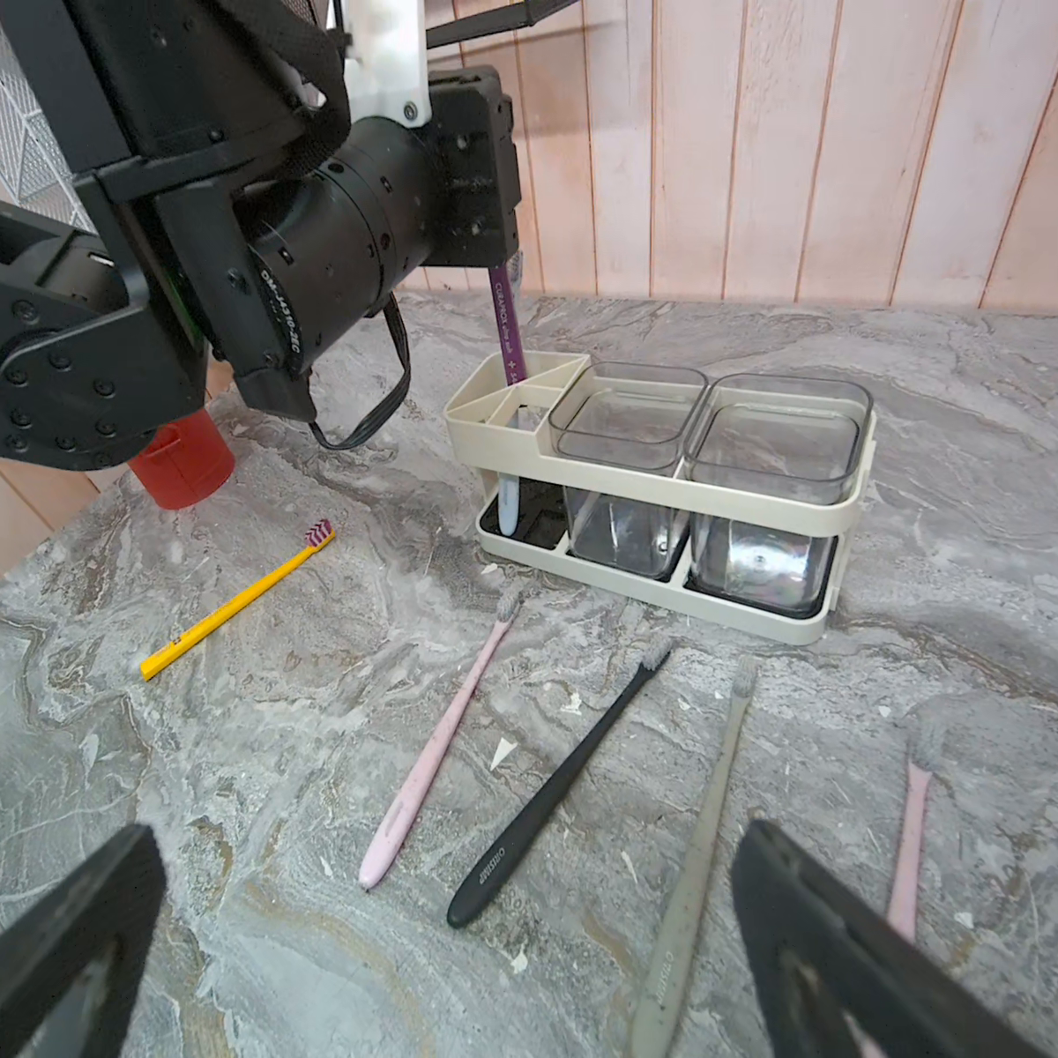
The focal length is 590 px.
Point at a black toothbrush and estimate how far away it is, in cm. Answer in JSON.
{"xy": [488, 875], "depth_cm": 29.4}
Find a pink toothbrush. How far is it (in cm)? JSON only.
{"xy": [399, 817], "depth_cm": 32.6}
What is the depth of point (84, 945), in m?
0.08
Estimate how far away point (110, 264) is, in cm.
19.7
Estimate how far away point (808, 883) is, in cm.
7.7
